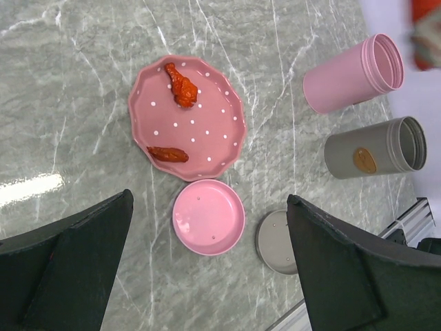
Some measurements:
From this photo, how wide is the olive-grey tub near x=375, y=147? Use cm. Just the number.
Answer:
9.9
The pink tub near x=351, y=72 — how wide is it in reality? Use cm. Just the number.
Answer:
10.2
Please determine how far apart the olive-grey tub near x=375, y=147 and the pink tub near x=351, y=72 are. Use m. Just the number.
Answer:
0.146
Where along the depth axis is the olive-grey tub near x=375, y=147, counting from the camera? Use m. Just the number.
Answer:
0.498
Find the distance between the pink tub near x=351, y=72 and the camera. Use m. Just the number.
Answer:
0.493
